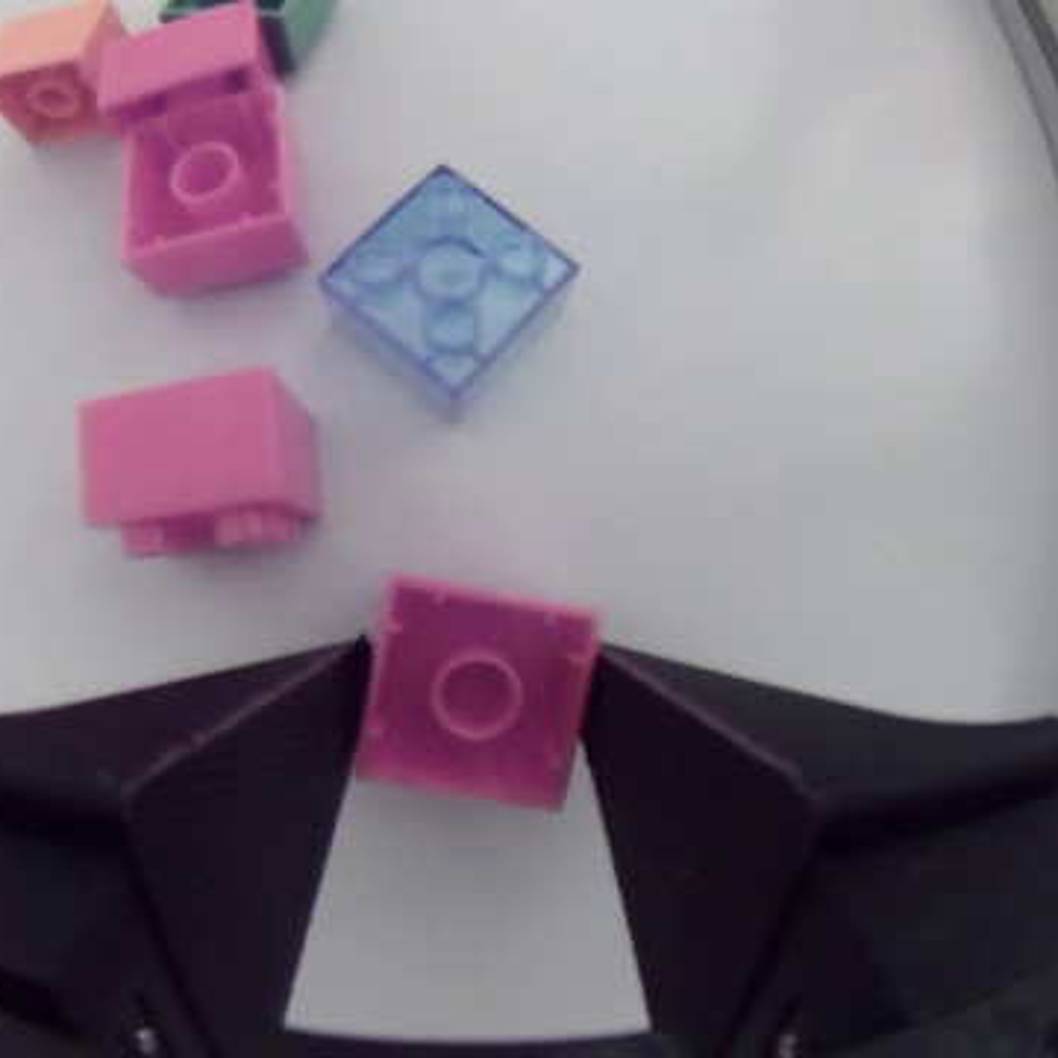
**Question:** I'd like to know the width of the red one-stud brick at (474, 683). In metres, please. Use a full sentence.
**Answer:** Edge to edge, the red one-stud brick at (474, 683) spans 0.030 meters.

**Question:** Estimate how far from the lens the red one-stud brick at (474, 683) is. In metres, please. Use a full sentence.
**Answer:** In this image, the depth of the red one-stud brick at (474, 683) is roughly 0.091 meters.

